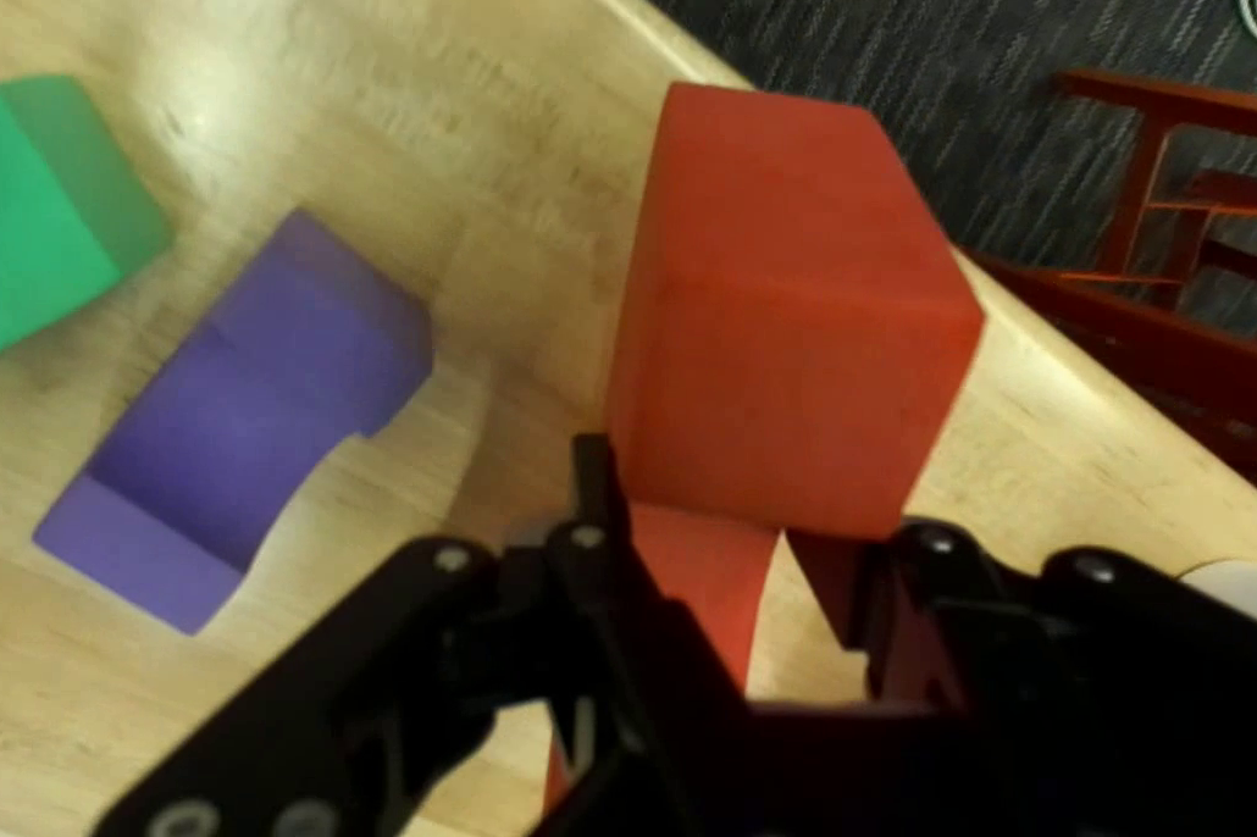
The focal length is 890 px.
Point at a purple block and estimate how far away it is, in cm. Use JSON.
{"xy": [243, 409], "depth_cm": 16.8}
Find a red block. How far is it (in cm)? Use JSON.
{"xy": [793, 349], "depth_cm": 11.0}
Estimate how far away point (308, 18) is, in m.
0.176
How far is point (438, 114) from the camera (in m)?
0.186
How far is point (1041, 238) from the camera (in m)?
1.355
